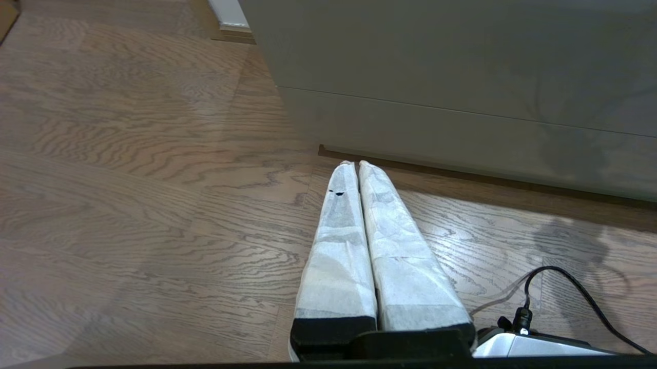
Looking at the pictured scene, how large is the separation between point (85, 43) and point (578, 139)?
149.8 cm

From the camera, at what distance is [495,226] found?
859 mm

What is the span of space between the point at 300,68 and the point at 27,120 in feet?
3.656

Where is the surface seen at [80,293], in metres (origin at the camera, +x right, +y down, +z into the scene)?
(-0.683, 0.289, 0.914)

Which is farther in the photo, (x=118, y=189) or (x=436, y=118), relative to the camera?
(x=118, y=189)

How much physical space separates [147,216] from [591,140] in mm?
1064

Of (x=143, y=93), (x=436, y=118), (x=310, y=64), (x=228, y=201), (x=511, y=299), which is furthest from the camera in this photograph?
(x=143, y=93)

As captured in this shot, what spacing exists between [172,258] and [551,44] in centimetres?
93.7

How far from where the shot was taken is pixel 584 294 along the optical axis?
0.793m

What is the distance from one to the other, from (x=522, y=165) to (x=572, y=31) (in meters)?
0.409

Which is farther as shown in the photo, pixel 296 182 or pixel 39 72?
pixel 39 72

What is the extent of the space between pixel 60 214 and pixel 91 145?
23.0 cm

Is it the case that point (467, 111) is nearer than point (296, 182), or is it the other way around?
point (467, 111)

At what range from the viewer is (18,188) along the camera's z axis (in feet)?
3.432

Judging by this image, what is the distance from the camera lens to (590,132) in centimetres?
56.1

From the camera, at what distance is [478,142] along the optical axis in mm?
677

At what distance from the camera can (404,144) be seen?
76.6 centimetres

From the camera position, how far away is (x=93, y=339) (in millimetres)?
872

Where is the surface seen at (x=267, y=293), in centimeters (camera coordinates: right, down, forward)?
(-15.9, 26.9, 86.1)

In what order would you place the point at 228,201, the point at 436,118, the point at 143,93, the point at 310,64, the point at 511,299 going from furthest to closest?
the point at 143,93, the point at 228,201, the point at 511,299, the point at 436,118, the point at 310,64

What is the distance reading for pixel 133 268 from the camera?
0.917 m

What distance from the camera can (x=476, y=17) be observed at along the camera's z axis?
0.385 metres

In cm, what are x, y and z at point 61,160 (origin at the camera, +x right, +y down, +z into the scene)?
(-84.8, -9.1, 105.4)
